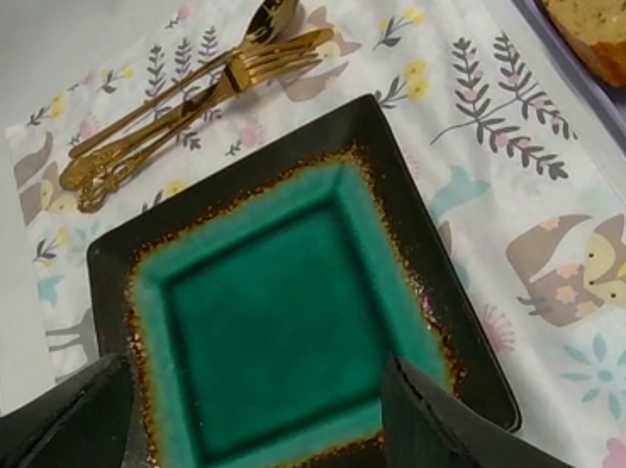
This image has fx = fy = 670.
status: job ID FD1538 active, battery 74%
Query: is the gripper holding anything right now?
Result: No, it doesn't appear to be
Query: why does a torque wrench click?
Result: It clicks to signal that the set torque has been reached.
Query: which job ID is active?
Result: FD1538
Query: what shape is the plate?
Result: Square with rounded corners
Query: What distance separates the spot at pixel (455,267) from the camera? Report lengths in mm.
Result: 333 millimeters
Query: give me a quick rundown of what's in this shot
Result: A green plate with a dark rim sits on a cloth printed with foxes and plants, with gold-coloured cutlery beside it, part of a bread-like item at the top right and dark gripper fingers at the bottom.
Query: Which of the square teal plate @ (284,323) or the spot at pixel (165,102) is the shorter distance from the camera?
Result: The square teal plate @ (284,323)
